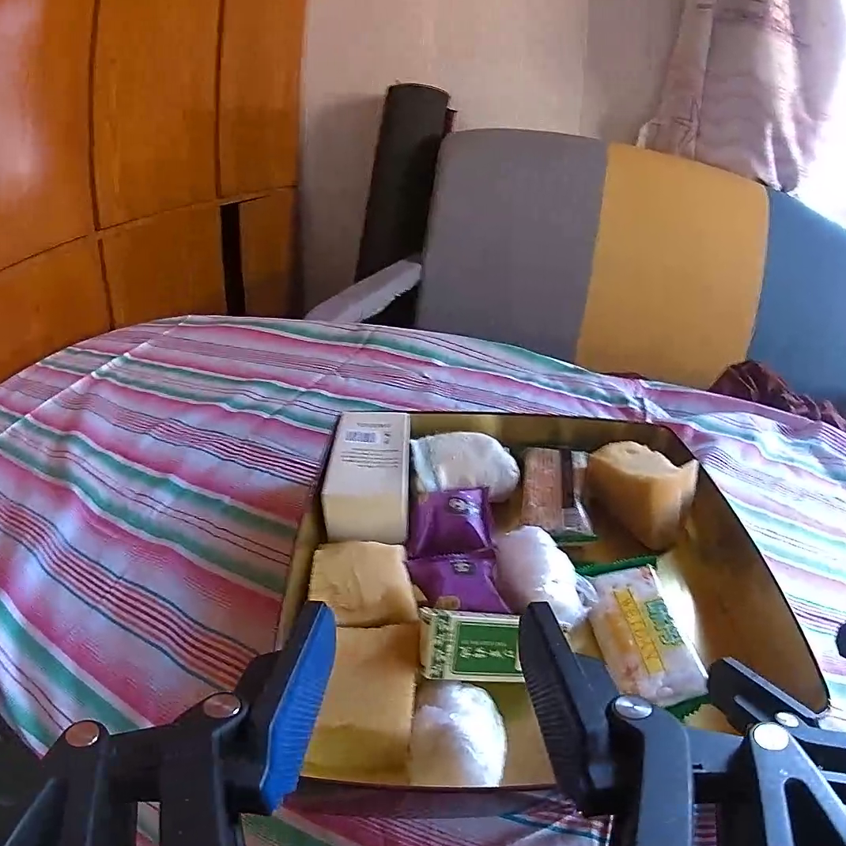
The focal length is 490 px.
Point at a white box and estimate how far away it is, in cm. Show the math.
Position in the image: (368, 468)
Edge pixels: (325, 476), (408, 478)
Size in pixels = √((408 − 325)² + (478 − 476)²) = 83 px
True size ≈ 5.3 cm
Depth = focal length × true size ÷ size in pixels = 490 × 5.3 ÷ 83 = 31.3 cm
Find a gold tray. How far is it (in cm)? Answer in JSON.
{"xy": [719, 589], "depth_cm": 29.1}
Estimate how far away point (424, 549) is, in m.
0.305
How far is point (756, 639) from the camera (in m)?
0.242
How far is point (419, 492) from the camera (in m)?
0.333
